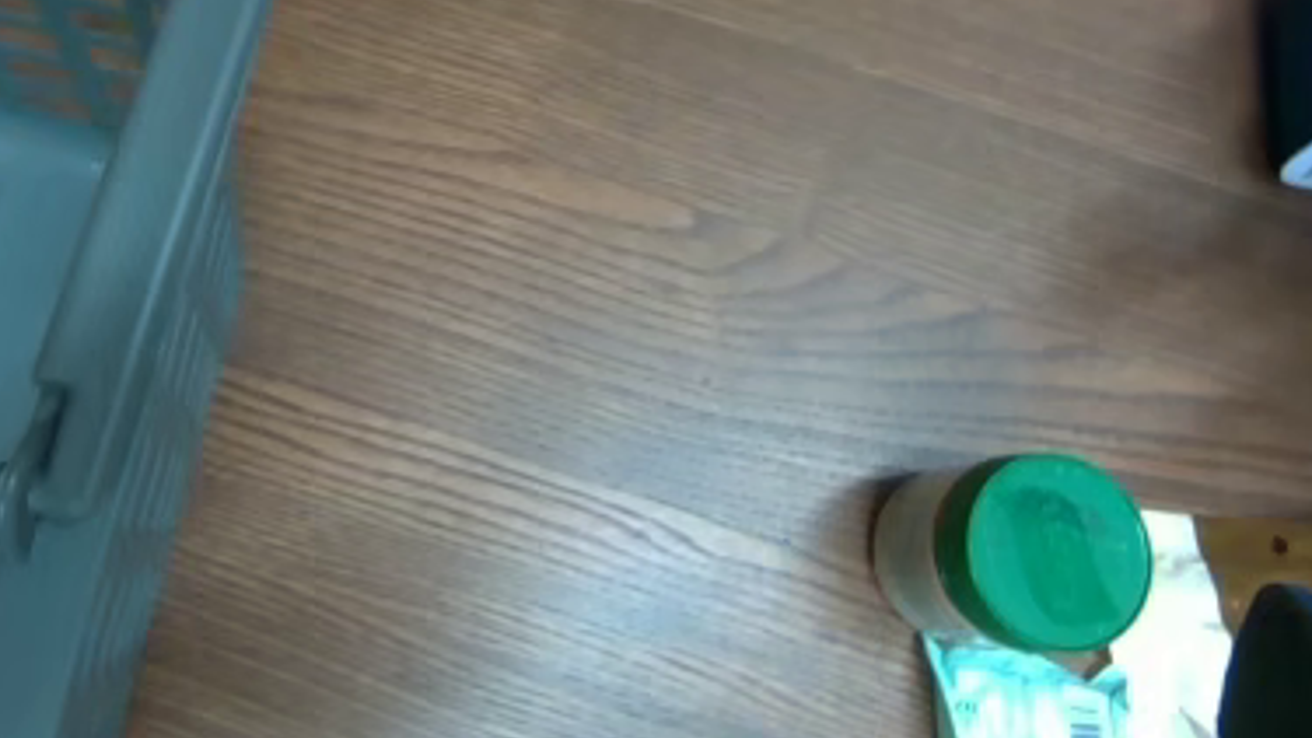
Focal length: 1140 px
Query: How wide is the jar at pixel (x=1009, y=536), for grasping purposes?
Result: Just about 61 mm.
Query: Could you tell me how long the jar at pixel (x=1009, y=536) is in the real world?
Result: Maybe 97 mm.
